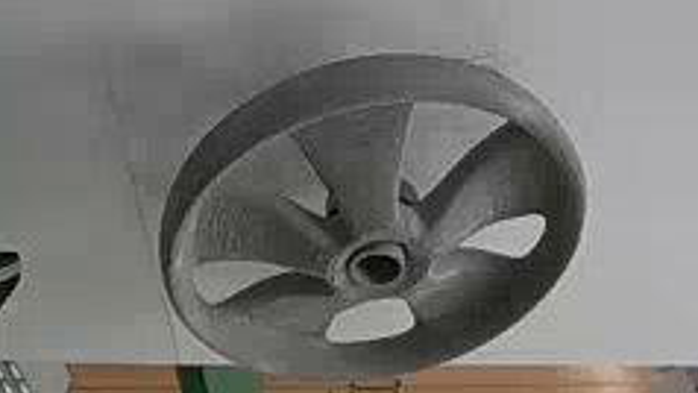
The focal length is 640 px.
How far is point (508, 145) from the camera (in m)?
0.41
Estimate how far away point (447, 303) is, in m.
0.51
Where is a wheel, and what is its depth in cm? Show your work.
Pixel: (370, 151)
Edges: (162, 218), (582, 218)
Size in pixels = 582 - 162 = 420 px
Actual size ~ 26.8 cm
Depth = focal length * actual size / size in pixels = 640 * 26.8 / 420 = 40.8 cm
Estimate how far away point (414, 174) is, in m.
0.52
